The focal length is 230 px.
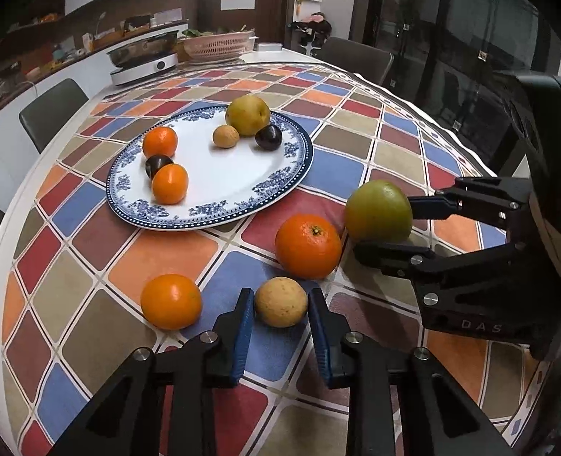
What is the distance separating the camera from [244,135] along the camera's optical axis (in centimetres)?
23.7

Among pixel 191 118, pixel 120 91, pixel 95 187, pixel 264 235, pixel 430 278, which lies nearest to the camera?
pixel 430 278

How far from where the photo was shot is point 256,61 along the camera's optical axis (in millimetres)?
598

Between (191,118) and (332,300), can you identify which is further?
(191,118)

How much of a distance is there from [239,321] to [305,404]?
0.211 ft

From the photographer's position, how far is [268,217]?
0.575 ft

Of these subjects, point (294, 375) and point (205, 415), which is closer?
point (205, 415)

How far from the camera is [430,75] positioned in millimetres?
942

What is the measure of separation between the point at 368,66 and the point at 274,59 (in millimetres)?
321

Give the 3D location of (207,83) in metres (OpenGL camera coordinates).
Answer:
(-0.161, 0.319, -0.412)

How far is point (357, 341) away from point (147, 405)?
7.4cm

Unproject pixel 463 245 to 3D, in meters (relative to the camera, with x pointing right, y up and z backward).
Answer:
(0.179, -0.015, -0.170)

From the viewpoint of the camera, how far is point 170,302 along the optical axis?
0.10 m

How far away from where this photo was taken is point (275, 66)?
539 millimetres

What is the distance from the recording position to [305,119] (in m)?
0.29

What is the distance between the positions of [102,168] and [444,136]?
570mm

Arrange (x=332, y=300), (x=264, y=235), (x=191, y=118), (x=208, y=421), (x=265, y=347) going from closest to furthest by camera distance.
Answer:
(x=208, y=421)
(x=265, y=347)
(x=332, y=300)
(x=264, y=235)
(x=191, y=118)

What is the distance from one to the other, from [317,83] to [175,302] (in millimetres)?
510

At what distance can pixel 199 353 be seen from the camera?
0.07 metres

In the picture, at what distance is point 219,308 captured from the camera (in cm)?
12.9

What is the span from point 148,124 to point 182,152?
0.14m

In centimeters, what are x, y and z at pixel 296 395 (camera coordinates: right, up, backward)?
(0.9, -9.0, -9.9)
